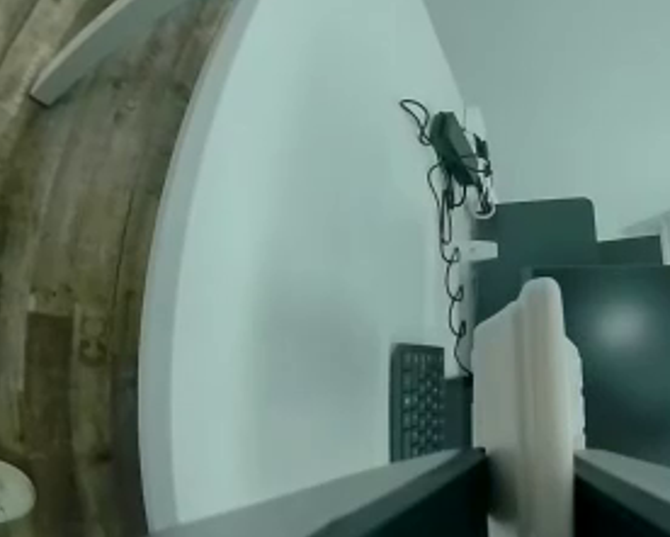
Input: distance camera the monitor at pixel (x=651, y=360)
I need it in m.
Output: 0.344 m.
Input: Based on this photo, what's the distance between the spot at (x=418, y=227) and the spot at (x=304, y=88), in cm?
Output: 23.2 cm.
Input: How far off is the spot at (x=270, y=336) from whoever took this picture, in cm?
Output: 23.0 cm.
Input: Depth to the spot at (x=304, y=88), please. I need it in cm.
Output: 26.1 cm.
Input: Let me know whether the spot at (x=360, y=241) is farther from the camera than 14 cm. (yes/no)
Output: Yes.
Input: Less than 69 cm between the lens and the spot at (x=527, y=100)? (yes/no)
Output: No.
